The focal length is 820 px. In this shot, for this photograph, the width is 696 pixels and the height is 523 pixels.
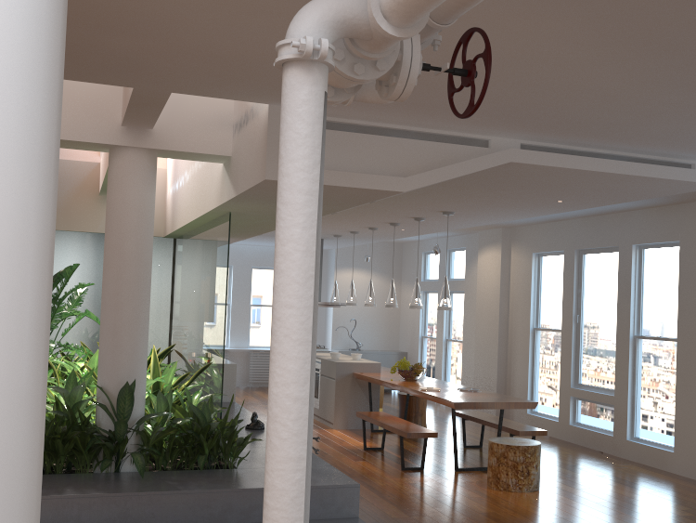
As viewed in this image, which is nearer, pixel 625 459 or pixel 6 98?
pixel 6 98

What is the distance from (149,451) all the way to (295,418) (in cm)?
405

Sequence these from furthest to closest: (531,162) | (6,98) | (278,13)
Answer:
(531,162), (278,13), (6,98)

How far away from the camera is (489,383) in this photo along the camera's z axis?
37.9 ft

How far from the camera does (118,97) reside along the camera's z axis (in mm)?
5640

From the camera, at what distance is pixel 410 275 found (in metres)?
14.8

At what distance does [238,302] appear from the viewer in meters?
14.8

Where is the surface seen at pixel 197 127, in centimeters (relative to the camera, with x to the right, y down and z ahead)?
(-106, -94, 580)

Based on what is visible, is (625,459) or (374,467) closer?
(374,467)

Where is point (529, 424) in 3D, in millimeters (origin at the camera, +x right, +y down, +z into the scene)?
(2385, 2135, 10744)

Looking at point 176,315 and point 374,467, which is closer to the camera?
point 374,467

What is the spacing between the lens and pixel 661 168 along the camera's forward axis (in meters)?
5.71

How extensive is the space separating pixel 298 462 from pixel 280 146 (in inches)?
28.1

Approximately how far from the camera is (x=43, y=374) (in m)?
1.62

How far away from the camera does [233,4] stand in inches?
126

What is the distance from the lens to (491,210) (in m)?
8.00

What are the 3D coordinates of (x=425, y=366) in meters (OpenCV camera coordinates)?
(1.34, 1.81, 14.15)

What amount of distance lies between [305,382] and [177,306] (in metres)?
7.86

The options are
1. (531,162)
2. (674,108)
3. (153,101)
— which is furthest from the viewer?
(531,162)

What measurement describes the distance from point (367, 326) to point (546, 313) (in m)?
4.79

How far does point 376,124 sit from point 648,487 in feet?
14.8

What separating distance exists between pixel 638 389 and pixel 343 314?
679 centimetres

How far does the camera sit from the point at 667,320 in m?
8.53
